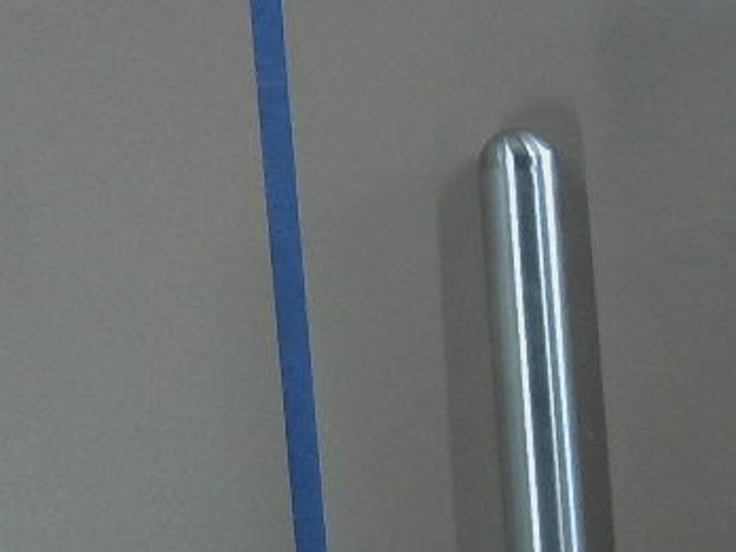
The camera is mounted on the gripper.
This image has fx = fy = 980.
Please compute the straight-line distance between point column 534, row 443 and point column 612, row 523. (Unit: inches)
1.6 inches
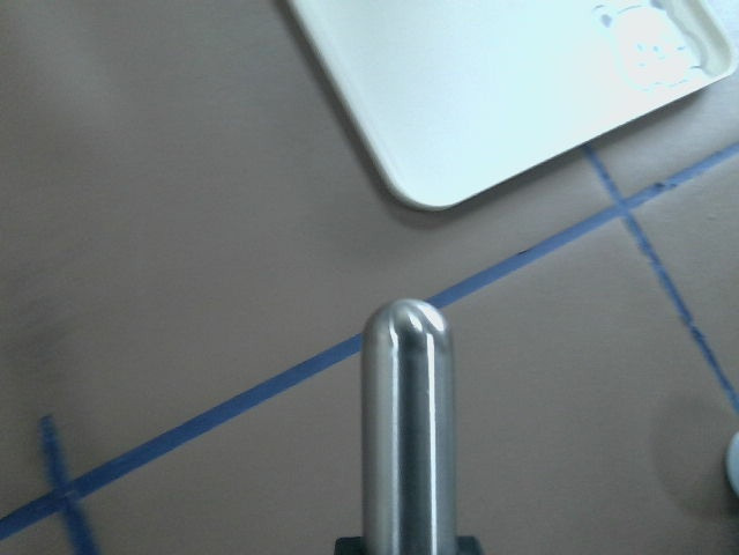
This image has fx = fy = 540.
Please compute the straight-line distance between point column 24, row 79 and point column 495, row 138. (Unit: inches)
11.7 inches
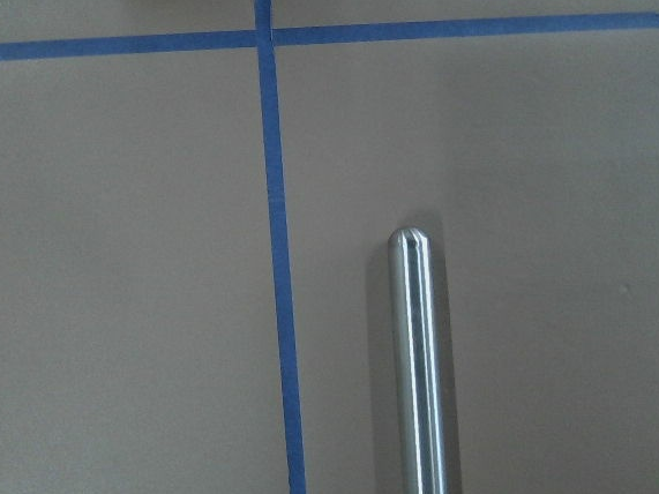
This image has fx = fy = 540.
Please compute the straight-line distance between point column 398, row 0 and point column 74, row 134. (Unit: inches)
7.9 inches
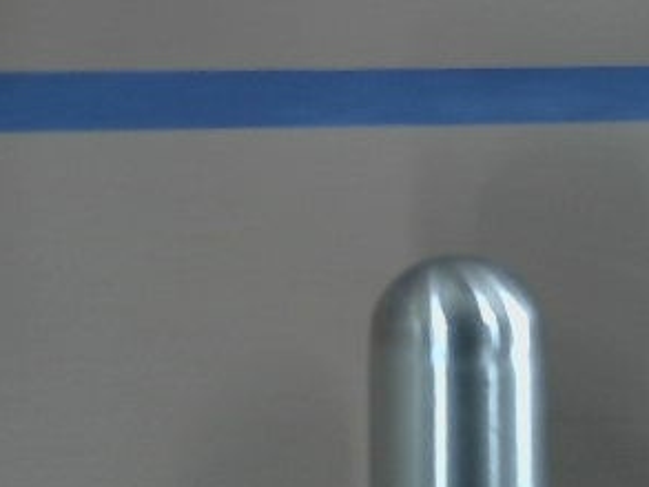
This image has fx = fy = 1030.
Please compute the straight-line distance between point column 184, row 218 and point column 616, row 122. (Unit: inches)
3.0 inches
